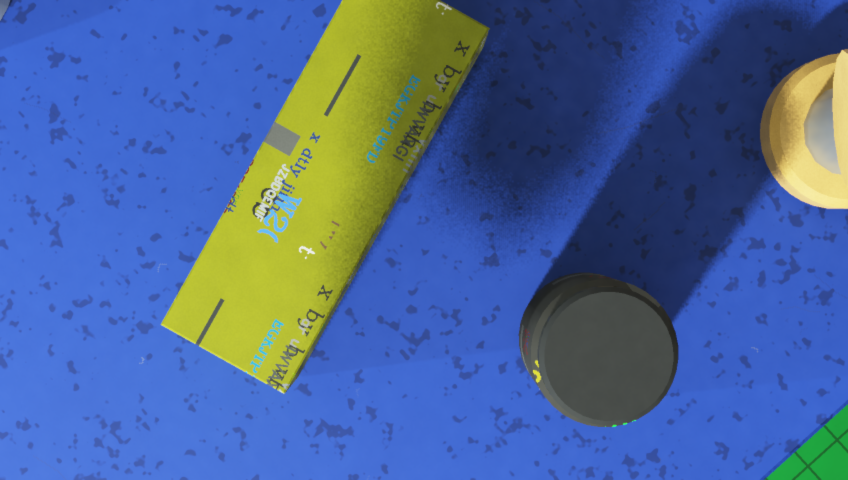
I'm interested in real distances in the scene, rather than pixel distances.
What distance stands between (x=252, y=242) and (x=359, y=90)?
0.254 feet

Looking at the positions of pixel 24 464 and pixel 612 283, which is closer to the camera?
pixel 612 283

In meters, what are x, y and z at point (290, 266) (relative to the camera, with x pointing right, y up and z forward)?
(-0.056, -0.011, 0.892)

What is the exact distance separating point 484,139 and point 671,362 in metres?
0.181

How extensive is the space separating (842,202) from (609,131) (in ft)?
0.366

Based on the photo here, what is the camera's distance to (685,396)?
99.0cm

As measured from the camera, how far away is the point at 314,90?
2.925 ft

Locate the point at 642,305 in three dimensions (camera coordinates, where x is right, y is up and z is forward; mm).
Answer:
(87, -26, 852)

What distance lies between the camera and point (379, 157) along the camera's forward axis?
89.2 centimetres

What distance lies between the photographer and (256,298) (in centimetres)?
89.3

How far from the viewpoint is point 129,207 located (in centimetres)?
98.9

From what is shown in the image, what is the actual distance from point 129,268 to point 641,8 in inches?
10.45

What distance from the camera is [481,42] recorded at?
892mm

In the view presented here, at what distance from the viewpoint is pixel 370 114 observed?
0.892 m

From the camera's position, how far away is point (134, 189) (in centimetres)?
98.9

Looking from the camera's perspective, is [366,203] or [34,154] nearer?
[366,203]
